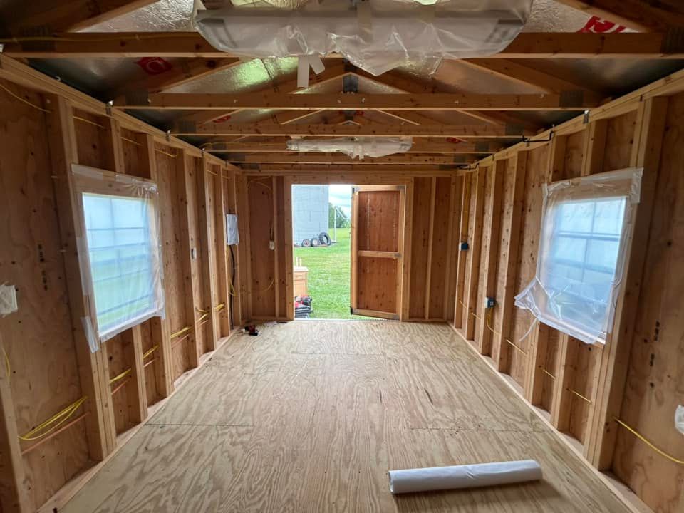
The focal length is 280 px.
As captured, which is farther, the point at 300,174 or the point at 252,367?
the point at 300,174

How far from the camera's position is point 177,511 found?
1.59m

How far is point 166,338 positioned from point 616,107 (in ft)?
12.3

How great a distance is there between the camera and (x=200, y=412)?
2.40 metres

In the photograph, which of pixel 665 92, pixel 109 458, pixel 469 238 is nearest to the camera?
pixel 665 92

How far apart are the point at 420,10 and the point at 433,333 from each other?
3868 mm

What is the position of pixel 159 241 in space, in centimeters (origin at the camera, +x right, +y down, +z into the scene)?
(-155, -12, 240)

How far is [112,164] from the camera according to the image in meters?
2.00

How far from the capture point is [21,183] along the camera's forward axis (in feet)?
4.88

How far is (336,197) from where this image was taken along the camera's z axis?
53.3 feet

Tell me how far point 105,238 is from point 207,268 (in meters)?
1.44

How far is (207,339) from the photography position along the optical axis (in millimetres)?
3486

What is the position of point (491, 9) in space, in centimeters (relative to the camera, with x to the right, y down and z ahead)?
(56, -92, 106)

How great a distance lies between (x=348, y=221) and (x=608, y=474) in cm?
1690

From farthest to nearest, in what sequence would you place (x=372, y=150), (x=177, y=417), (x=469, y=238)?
(x=469, y=238) > (x=372, y=150) > (x=177, y=417)

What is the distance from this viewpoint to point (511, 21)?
3.44 feet

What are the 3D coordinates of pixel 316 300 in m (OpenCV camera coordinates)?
(-0.60, 1.04, 6.73)

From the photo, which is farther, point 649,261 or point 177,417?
point 177,417

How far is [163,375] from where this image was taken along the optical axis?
2.55 m

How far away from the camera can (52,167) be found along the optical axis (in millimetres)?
1618

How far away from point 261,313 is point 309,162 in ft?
8.50

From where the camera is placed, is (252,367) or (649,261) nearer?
(649,261)

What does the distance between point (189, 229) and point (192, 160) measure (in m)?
0.78
